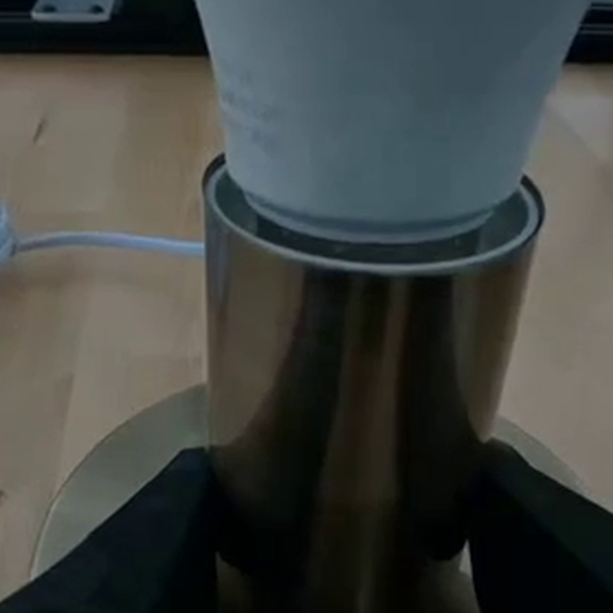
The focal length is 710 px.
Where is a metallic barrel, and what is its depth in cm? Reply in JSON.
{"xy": [359, 330], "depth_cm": 7.2}
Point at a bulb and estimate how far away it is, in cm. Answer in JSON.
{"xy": [389, 53], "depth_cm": 5.8}
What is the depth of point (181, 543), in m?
0.07
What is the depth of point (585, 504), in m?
0.08
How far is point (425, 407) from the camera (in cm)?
7.9
